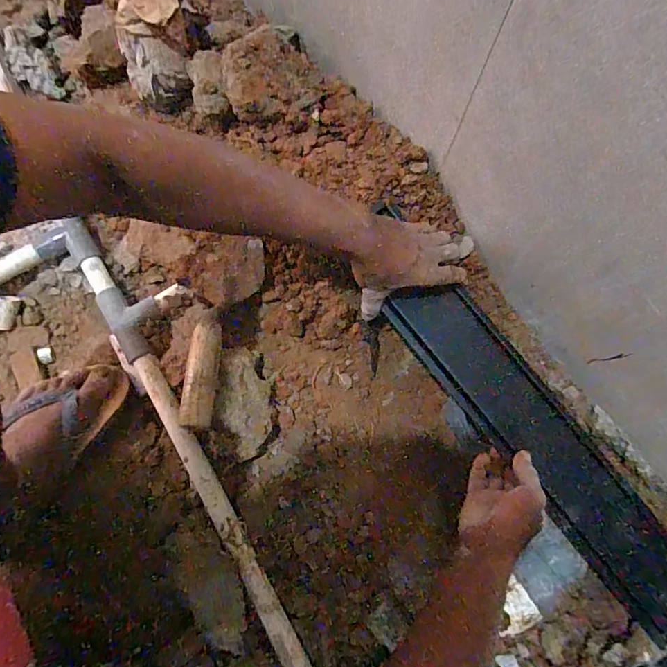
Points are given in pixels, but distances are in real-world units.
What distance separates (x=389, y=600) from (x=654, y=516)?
361mm

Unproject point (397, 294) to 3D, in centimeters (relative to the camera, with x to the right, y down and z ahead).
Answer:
(7.6, -4.7, 55.4)

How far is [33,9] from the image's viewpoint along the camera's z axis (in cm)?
67.1

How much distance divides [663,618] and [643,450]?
7.68 inches

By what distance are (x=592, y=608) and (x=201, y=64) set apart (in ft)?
2.775

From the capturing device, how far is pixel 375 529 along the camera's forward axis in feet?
1.783

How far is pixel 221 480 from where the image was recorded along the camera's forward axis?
53.4cm

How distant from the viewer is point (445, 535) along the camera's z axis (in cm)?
53.8

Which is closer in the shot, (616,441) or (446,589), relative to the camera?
(446,589)

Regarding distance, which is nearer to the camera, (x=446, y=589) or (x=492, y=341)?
(x=446, y=589)

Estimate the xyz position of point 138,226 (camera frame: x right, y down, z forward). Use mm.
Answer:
(-253, -139, 593)

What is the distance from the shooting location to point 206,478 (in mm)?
532

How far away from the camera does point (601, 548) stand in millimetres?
600

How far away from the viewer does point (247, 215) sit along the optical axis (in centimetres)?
58.1

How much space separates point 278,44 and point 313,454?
0.507 meters

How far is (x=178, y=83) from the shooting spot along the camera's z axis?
593 millimetres

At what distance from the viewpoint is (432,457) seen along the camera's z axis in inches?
22.26

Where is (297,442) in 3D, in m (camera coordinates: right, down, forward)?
(-0.044, 0.131, 0.553)

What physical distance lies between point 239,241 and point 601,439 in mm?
534

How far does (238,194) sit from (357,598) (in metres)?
0.503

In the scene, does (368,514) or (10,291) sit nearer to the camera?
(368,514)
